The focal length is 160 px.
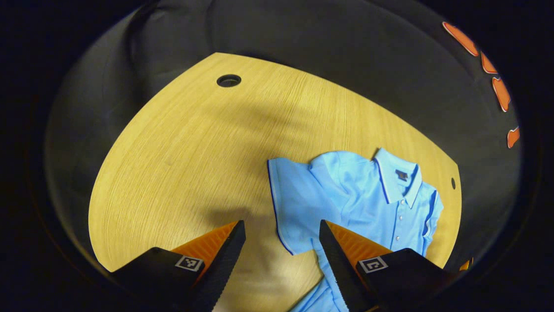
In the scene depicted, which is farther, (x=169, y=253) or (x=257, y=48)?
(x=257, y=48)

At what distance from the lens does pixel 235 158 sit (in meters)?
0.234

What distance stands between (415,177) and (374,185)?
0.517ft

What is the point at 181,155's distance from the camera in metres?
0.219

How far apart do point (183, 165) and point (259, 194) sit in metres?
0.127

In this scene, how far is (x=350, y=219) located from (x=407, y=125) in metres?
0.412

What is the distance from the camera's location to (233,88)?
30.4 centimetres

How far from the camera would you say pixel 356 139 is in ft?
0.967

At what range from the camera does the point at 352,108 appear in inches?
13.51

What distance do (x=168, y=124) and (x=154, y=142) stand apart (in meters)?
0.048

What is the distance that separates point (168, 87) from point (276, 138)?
30.1cm

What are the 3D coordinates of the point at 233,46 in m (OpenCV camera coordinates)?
(-0.129, -0.353, 0.335)

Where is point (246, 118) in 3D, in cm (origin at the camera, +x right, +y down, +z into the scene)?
(-5.6, -7.7, 27.2)

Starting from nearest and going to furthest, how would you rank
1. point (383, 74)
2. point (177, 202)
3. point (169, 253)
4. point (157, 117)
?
point (169, 253) → point (177, 202) → point (157, 117) → point (383, 74)

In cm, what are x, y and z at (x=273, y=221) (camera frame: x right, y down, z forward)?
(-0.5, 10.1, 20.0)

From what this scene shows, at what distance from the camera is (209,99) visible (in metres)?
0.280

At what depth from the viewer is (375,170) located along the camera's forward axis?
25.2 centimetres

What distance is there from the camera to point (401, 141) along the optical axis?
0.326m

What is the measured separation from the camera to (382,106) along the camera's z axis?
0.372 m

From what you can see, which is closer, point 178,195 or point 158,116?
point 178,195

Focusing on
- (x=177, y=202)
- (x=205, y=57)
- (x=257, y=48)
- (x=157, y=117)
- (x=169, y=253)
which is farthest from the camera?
(x=205, y=57)

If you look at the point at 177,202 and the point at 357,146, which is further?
the point at 357,146

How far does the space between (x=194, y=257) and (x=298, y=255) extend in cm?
15.9
